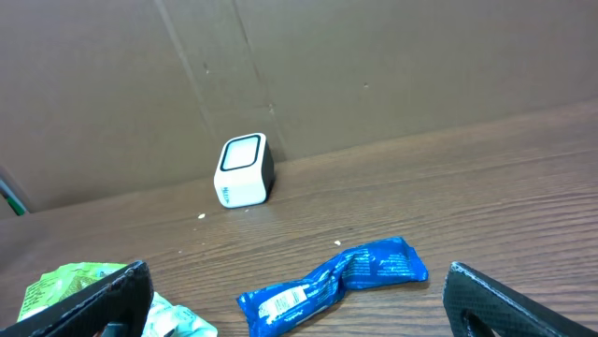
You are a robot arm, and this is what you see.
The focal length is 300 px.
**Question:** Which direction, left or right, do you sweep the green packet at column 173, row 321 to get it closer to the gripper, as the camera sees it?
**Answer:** Right

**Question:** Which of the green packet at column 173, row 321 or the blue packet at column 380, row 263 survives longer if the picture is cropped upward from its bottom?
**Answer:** The blue packet

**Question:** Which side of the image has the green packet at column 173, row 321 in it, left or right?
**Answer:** Left

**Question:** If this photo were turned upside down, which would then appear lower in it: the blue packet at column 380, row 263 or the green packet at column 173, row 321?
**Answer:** The blue packet

